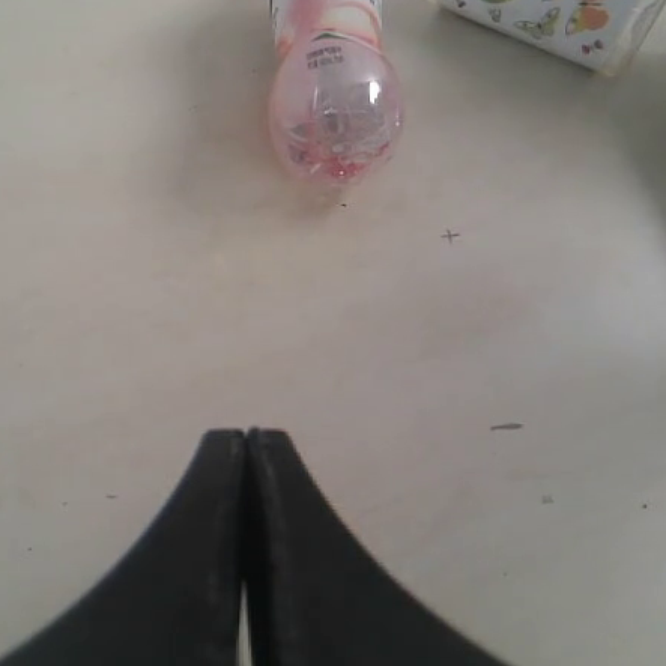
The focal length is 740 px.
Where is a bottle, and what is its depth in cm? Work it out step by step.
Position in the image: (336, 95)
Edge pixels: (277, 72), (394, 72)
Size in pixels = 394 - 277 = 117 px
Actual size: about 5.6 cm
Depth = focal length * actual size / size in pixels = 740 * 5.6 / 117 = 35.4 cm
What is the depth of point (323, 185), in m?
0.387
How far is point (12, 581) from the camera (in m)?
0.260
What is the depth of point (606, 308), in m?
0.353
